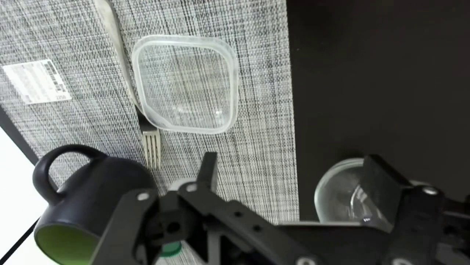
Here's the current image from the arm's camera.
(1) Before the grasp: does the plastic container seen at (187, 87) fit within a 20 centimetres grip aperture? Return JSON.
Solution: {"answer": true}
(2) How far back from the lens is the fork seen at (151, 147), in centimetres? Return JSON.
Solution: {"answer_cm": 31.4}
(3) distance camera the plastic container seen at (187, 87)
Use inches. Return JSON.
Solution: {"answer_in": 10.6}
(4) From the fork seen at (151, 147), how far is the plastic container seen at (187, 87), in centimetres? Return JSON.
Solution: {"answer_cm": 9.1}
